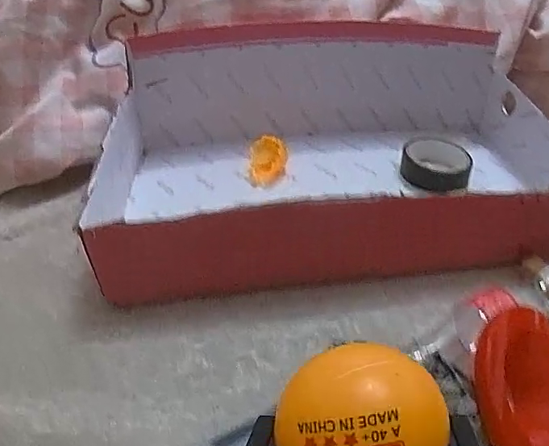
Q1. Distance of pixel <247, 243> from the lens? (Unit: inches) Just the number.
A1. 8.8

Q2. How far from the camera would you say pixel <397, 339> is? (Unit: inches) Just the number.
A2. 8.5

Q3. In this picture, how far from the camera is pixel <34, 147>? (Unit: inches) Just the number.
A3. 12.5

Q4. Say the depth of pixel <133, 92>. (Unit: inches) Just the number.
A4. 13.3

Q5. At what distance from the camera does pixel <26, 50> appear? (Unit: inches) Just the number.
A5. 12.4

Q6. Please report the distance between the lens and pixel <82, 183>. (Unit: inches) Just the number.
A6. 13.3

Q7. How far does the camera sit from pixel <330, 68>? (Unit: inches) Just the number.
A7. 13.6

